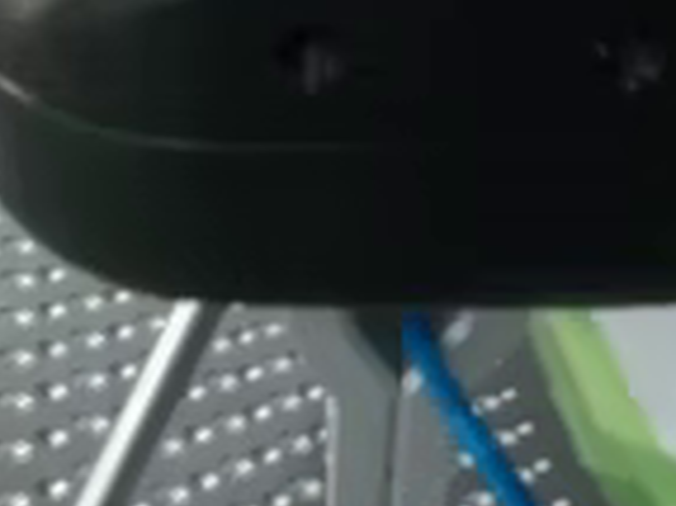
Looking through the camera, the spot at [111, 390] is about 0.367 metres away.
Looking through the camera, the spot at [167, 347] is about 0.225 metres away.
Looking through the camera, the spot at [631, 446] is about 0.490 metres away.
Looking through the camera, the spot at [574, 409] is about 0.494 metres away.
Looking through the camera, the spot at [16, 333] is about 0.371 metres away.
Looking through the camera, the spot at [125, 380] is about 0.375 metres away.
